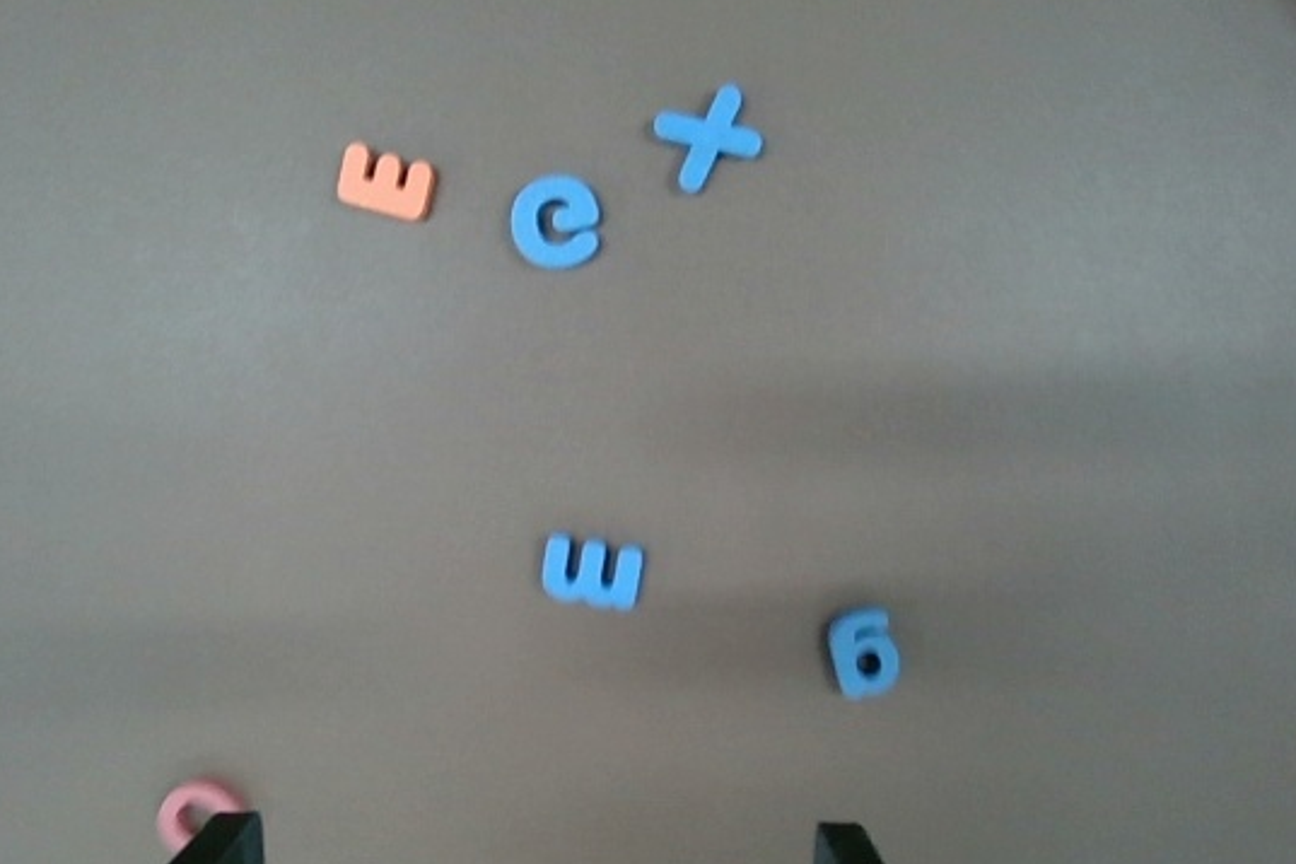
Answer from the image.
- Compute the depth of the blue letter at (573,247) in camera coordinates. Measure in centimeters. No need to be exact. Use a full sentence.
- The blue letter at (573,247) appears at a camera distance of 34 centimeters.
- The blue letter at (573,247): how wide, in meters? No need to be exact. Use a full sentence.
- The true width of the blue letter at (573,247) is 0.03 meters.
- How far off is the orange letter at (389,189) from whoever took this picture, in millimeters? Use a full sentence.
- The range from the camera to the orange letter at (389,189) is 332 millimeters.
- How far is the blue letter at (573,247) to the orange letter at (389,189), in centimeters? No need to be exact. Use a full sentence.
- The straight-line distance between the blue letter at (573,247) and the orange letter at (389,189) is 7 centimeters.
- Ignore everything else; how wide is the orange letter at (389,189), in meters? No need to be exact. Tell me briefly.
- The width of the orange letter at (389,189) is 0.02 meters.
